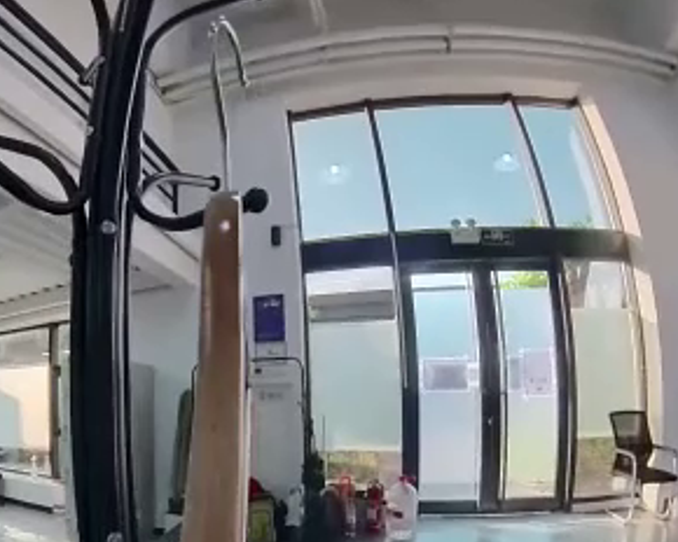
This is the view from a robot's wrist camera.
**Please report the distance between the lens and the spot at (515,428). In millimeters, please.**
3084 millimeters.

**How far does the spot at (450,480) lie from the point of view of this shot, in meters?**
2.92 meters.

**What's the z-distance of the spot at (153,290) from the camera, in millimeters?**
3232 millimeters.

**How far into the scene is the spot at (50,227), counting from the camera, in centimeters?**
221 centimeters.

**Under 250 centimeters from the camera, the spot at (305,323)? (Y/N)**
N.

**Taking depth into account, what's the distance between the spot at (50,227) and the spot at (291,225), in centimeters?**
208 centimeters.

